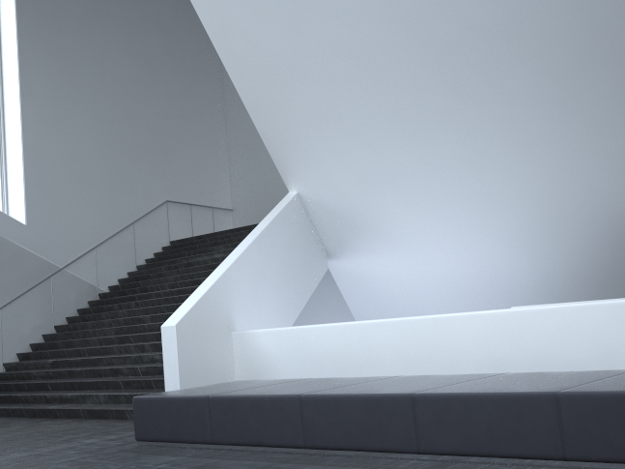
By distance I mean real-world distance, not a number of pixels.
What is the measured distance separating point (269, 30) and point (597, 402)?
30.3 feet

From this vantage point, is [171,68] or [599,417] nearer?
[599,417]

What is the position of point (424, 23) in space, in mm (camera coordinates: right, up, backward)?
(1497, 2813, -11367)

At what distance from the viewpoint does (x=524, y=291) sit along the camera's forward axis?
15.7 metres

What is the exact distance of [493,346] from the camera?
1020 centimetres

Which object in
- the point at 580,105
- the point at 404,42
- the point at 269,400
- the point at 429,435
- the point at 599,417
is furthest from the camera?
the point at 404,42

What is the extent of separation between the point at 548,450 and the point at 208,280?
8.02 metres

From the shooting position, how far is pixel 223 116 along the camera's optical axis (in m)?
26.3

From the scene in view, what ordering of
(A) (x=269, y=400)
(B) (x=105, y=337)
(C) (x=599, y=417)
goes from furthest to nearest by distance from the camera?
(B) (x=105, y=337) → (A) (x=269, y=400) → (C) (x=599, y=417)

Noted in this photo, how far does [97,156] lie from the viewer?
20735 millimetres

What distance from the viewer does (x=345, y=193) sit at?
1619 cm

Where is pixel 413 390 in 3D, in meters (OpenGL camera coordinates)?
(0.78, -1.19, -6.63)

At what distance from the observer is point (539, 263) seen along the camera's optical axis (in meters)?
14.6

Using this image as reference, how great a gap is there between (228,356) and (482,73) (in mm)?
5588

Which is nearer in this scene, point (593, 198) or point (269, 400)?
point (269, 400)

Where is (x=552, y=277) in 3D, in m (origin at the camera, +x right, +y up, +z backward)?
(4.12, -0.73, -14.79)

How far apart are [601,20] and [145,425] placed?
6.74 meters

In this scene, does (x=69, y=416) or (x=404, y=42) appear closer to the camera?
(x=404, y=42)

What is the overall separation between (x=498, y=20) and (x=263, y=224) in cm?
624

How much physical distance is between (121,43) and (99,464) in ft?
52.4

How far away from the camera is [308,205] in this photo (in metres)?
17.3

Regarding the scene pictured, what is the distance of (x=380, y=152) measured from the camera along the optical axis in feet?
47.3

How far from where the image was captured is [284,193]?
24.7m
